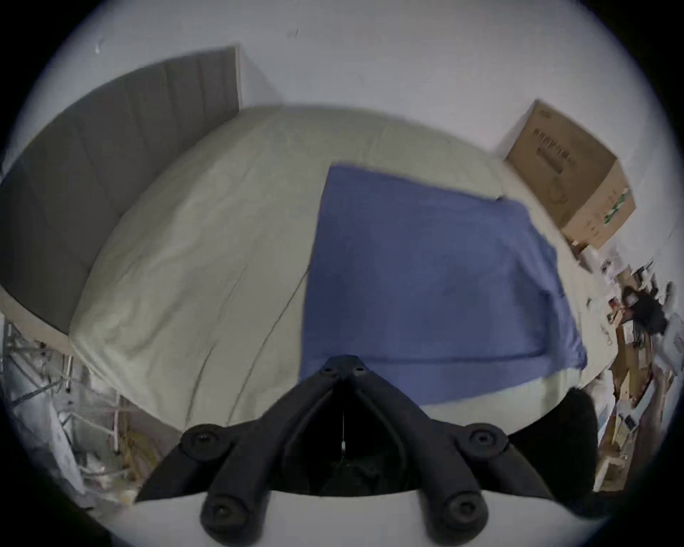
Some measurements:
### Guess how far the surface at (193,215) is from the lens. Use m.
~0.293m

### distance from the surface at (193,215) to the surface at (401,245)? Use m.
~0.368m

### Estimate the camera's range to the surface at (401,245). Use m.
~0.309m

### How far is the surface at (490,228) from where the picture was taken? Use m.
~0.379m

### Which lies at the greater depth: the surface at (224,341) or the surface at (239,185)?
the surface at (239,185)

### What's the distance between the surface at (224,341) and the surface at (239,185)? Use m.
~0.297m

